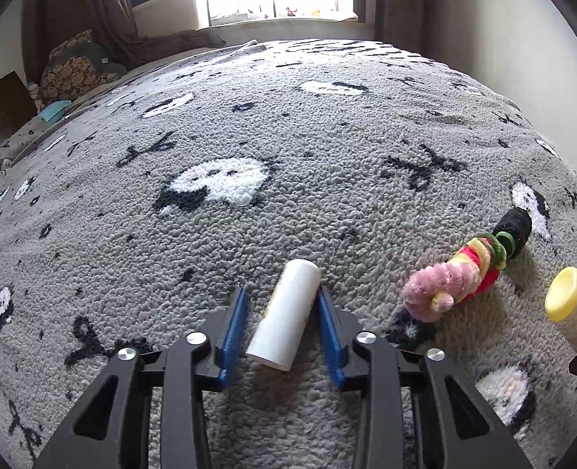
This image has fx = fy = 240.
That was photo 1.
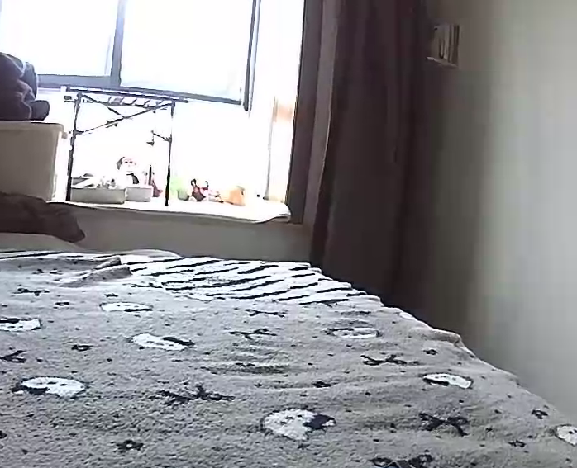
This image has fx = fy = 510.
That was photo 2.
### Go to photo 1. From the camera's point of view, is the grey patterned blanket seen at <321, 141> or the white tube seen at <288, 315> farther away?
The grey patterned blanket sits farther back.

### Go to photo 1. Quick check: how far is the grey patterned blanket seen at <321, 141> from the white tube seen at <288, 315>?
Best guess: 15.8cm.

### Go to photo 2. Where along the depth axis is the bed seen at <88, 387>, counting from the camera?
The camera is 58.6cm from the bed seen at <88, 387>.

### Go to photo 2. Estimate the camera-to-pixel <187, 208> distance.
Maybe 202.5cm.

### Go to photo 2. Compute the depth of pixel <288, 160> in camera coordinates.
The depth is 217.6cm.

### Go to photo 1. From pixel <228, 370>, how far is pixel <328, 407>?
Around 4.9cm, point to point.

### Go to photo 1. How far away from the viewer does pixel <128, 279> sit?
It's 12.7cm away.

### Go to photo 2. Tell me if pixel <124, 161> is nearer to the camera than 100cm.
no

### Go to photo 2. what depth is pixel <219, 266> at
About 154.2cm from the camera.

